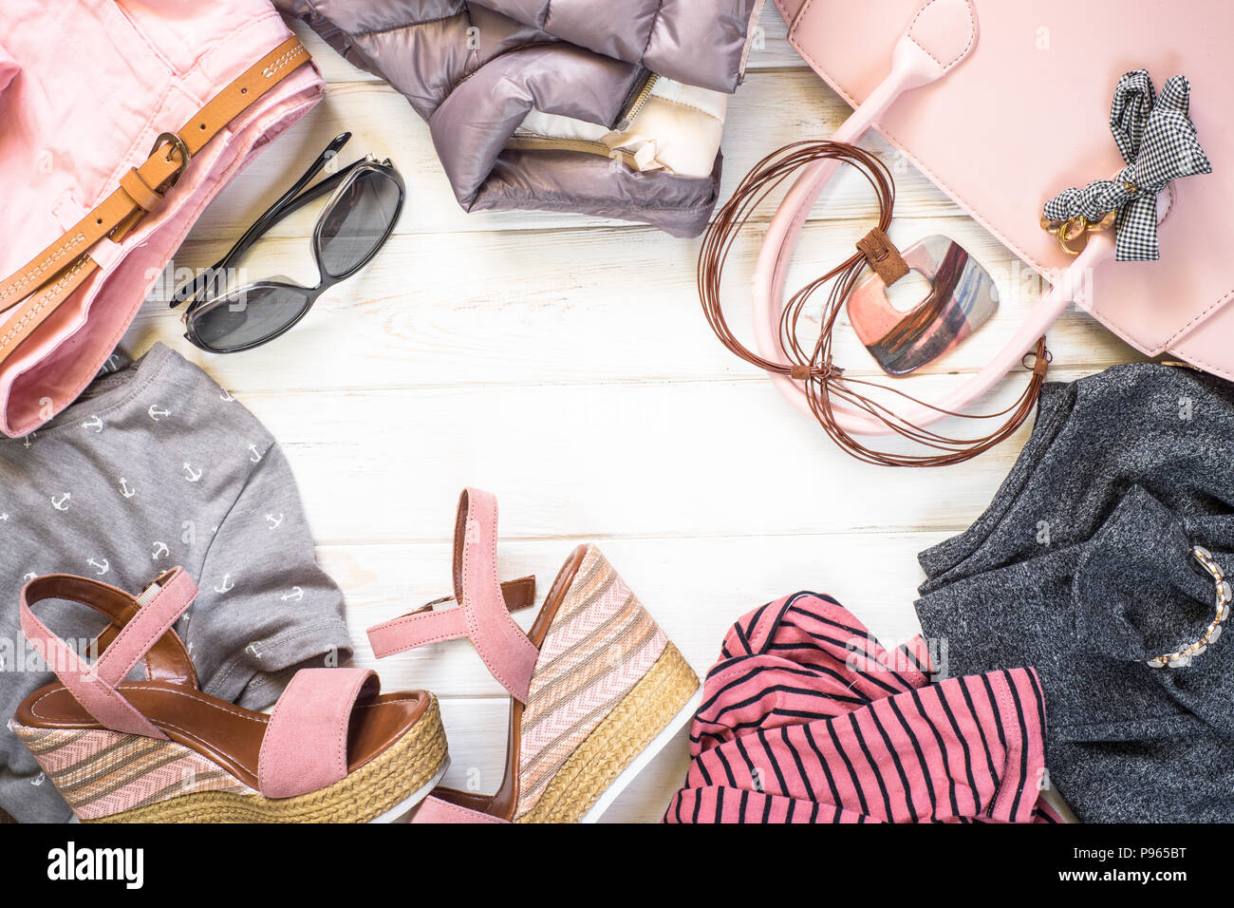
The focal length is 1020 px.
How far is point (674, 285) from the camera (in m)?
0.58
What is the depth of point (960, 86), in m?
0.54
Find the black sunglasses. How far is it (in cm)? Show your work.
Pixel: (329, 246)
Endpoints: (194, 345), (394, 169)
Size in the image = √((394 − 194)² + (345 − 169)²) = 266 px
Actual size ≈ 14.9 cm
Depth = focal length × actual size ÷ size in the image = 1020 × 14.9 ÷ 266 = 57.1 cm
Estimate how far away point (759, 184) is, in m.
0.57
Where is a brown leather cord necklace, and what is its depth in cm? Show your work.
Pixel: (843, 283)
Endpoints: (737, 187), (949, 463)
Size in the image = √((949 − 737)² + (463 − 187)²) = 348 px
Actual size ≈ 19.4 cm
Depth = focal length × actual size ÷ size in the image = 1020 × 19.4 ÷ 348 = 56.9 cm
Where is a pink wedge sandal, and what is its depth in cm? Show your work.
Pixel: (214, 734)
Endpoints: (32, 693), (439, 779)
Size in the image = √((439 − 32)² + (779 − 693)²) = 416 px
Actual size ≈ 21.7 cm
Depth = focal length × actual size ÷ size in the image = 1020 × 21.7 ÷ 416 = 53.2 cm
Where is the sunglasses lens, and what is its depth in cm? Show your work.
Pixel: (247, 316)
Endpoints: (194, 332), (308, 298)
Size in the image = √((308 − 194)² + (332 − 298)²) = 119 px
Actual size ≈ 6.7 cm
Depth = focal length × actual size ÷ size in the image = 1020 × 6.7 ÷ 119 = 57.4 cm
